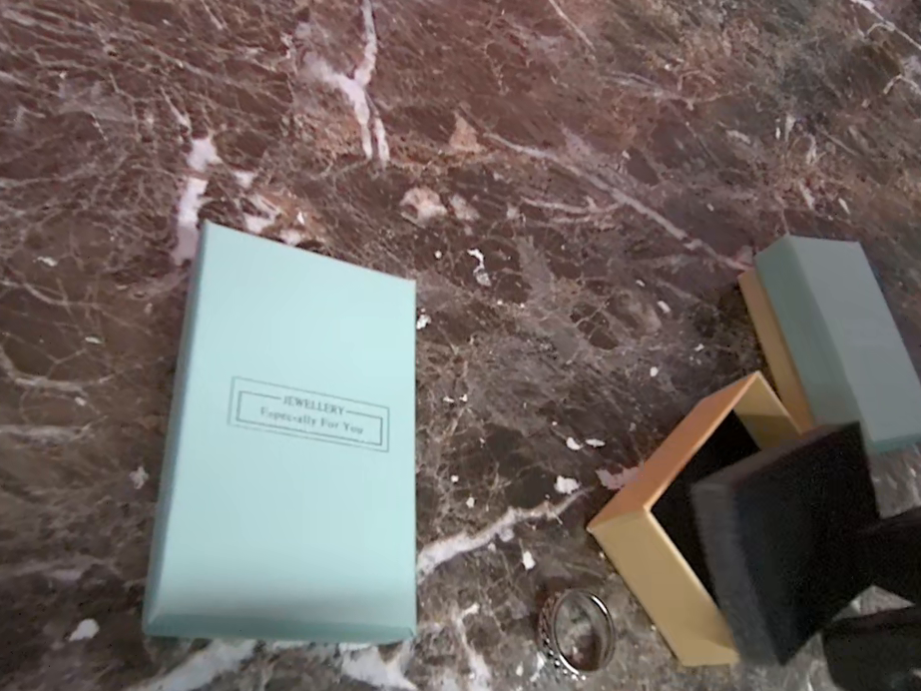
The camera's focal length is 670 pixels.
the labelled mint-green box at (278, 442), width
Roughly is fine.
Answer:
about 5 cm
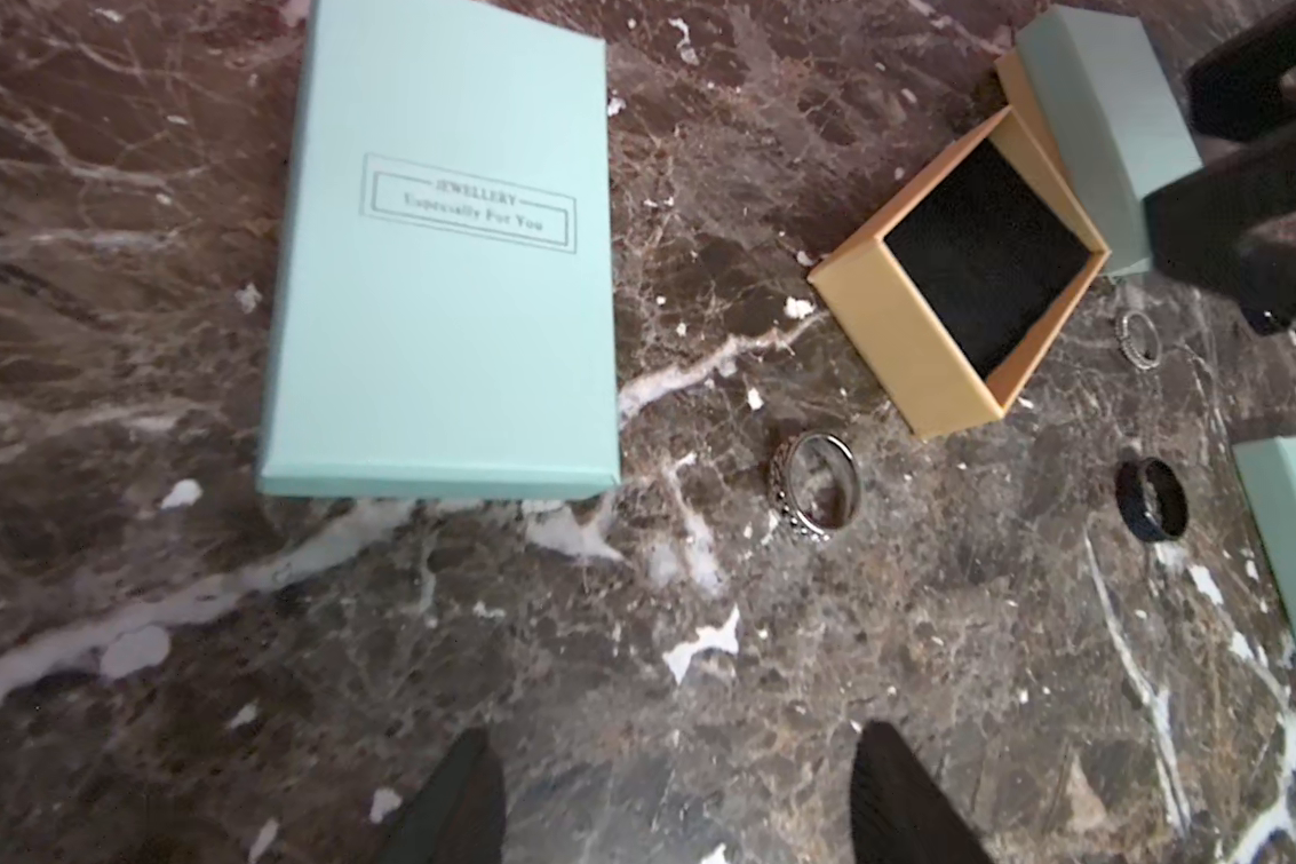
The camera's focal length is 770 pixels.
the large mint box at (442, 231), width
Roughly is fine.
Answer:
about 5 cm
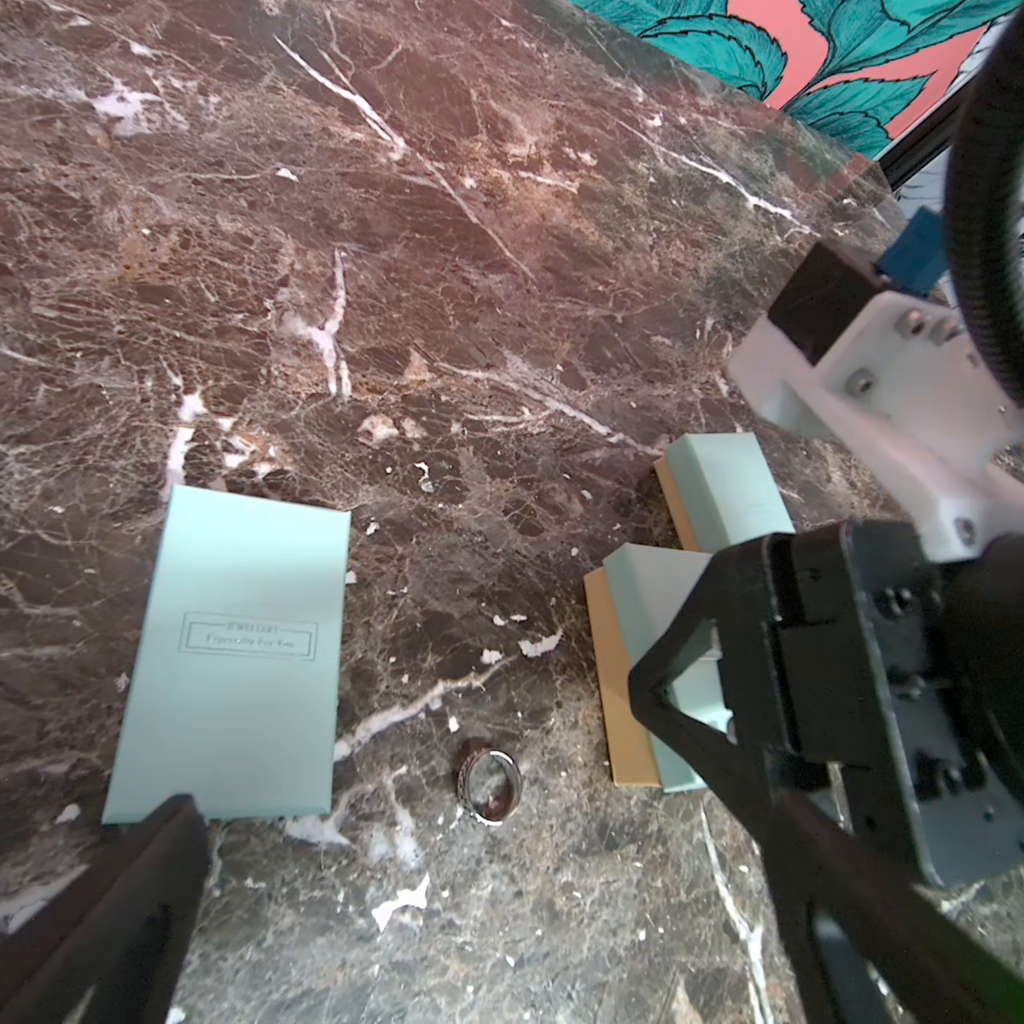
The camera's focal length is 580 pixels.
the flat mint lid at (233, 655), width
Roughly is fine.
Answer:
about 5 cm
